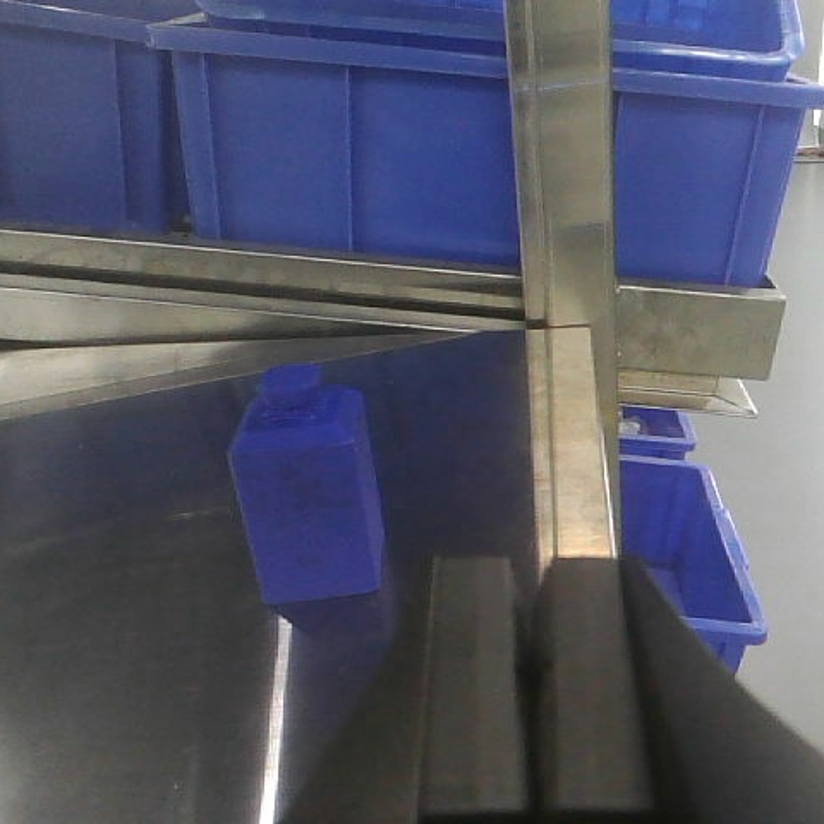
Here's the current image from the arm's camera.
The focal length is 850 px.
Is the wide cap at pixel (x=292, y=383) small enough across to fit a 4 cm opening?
Yep
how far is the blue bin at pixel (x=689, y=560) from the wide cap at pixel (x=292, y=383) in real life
99.3 cm
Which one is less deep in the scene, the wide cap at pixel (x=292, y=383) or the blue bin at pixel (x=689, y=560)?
The wide cap
